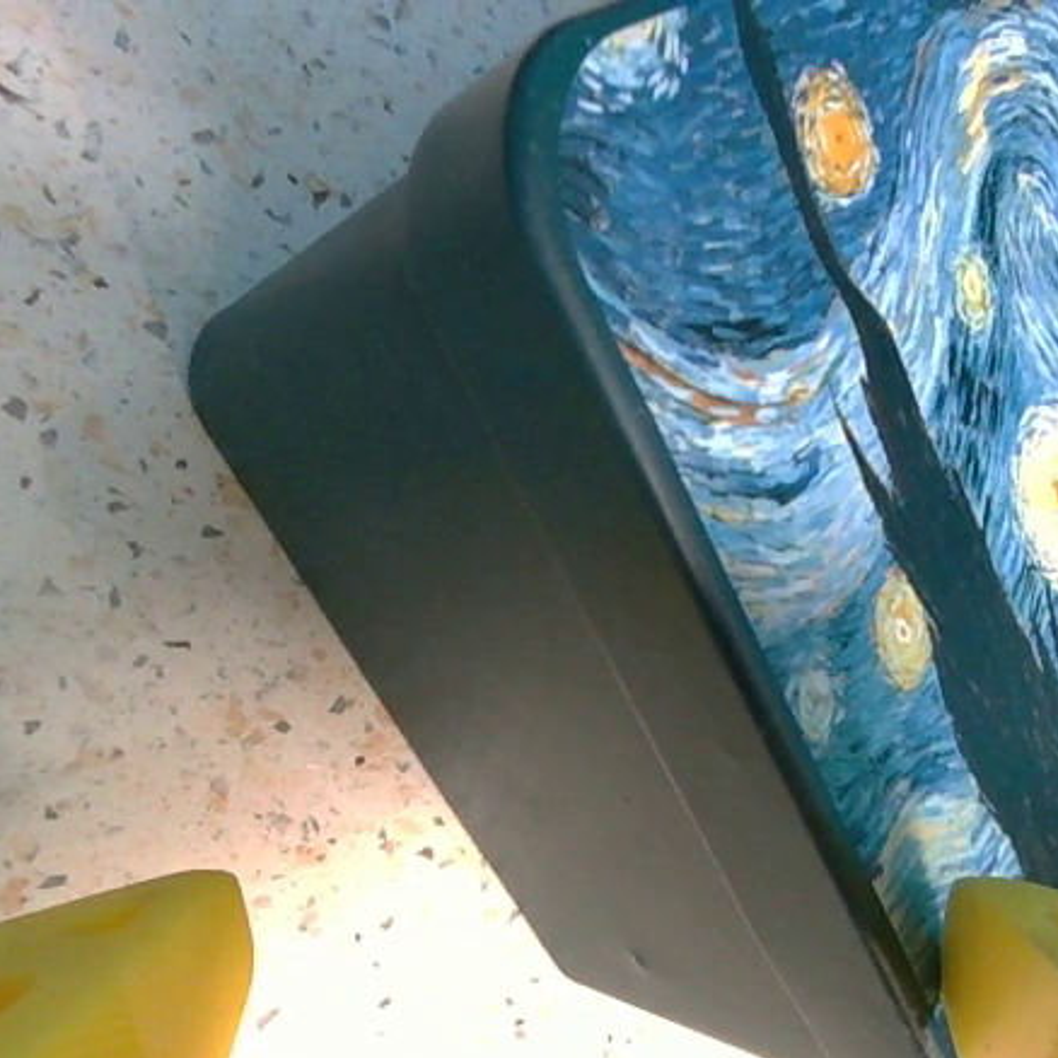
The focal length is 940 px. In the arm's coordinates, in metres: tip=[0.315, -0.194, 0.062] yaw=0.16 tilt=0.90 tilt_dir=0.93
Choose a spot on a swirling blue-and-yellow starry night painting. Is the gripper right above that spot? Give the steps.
Swirling blue-and-yellow starry night painting: pixel (919, 254)
Going straight down, the gripper lands at: (342, 849)
Gap right in the picture ~ 0.023 m
Gap up in the picture ~ 0.068 m
Picture right, in the arm's axes = (cos(yaw), sin(yaw)) = (cos(0.16), sin(0.16)) = (0.987, 0.159)
Picture up, in the arm's axes = (-sin(yaw), cos(yaw)) = (-0.159, 0.987)
Move = gap right * picture right + gap up * picture up = 0.023 * (0.987, 0.159) + 0.068 * (-0.159, 0.987) = (0.012, 0.071) m
Goal = tip + move = (0.315, -0.194) + (0.012, 0.071) = (0.327, -0.123) m
Distance to move = sqrt(0.012**2 + 0.071**2) = 0.072 m
Lined up (within 0.02 m)? 0.072 >= 0.02, so no
